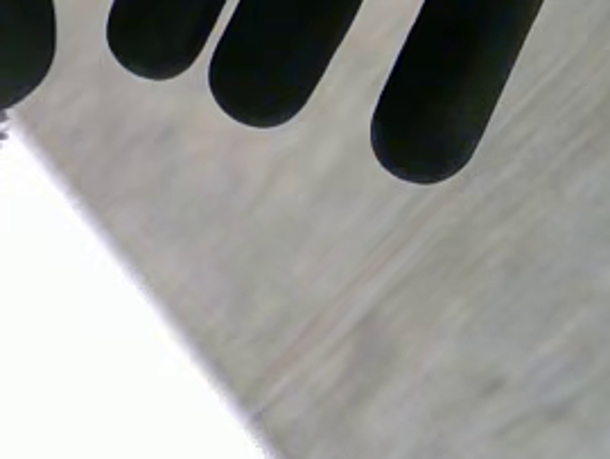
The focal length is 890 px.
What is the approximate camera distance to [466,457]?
0.596m

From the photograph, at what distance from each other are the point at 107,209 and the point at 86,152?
5.5 cm

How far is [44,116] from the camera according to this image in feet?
2.501

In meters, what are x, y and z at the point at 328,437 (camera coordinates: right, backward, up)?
(0.014, -0.633, -0.141)

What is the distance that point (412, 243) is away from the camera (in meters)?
0.619

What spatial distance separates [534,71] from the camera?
0.596 metres

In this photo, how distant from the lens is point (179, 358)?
63.8cm

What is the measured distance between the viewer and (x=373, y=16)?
2.079 ft

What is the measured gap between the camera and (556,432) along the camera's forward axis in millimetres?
576

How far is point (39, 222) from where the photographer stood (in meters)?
0.633

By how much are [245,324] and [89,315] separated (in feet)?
0.412

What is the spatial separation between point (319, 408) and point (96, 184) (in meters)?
0.260

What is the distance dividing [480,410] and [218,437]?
166 millimetres

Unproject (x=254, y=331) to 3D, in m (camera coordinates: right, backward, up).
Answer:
(-0.039, -0.661, -0.073)

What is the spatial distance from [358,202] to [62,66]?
302 millimetres

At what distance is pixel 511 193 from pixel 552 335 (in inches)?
3.56

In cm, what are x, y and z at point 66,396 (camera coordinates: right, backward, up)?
(-13.5, -50.1, -9.5)

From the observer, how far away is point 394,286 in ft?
2.042
